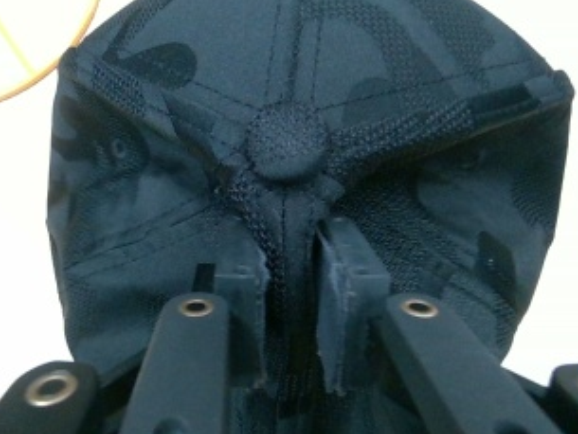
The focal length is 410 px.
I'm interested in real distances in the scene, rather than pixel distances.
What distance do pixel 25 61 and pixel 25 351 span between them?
16.4 centimetres

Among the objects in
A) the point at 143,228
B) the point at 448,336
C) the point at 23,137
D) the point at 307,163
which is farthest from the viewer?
the point at 23,137

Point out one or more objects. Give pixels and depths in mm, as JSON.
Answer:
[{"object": "round cloth button", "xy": [285, 143], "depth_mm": 95}]

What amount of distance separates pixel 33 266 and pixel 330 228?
0.588 feet

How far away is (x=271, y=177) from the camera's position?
0.093 metres

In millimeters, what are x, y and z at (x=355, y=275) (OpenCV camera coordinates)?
(12, 11, 76)

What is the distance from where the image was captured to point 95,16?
234mm

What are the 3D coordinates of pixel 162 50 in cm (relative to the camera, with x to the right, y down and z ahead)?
(-3.5, -4.6, 11.1)

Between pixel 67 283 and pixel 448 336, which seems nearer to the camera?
pixel 448 336

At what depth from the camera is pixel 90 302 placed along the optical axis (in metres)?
0.113

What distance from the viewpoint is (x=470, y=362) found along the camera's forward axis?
0.200ft

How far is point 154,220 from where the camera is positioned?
4.52 inches

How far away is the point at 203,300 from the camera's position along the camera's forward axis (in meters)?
0.073

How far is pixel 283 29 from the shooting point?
10.7 cm

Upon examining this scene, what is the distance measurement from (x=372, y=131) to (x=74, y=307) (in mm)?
96

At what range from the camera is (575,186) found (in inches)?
8.13

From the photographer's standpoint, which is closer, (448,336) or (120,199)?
(448,336)

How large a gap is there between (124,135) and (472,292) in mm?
109
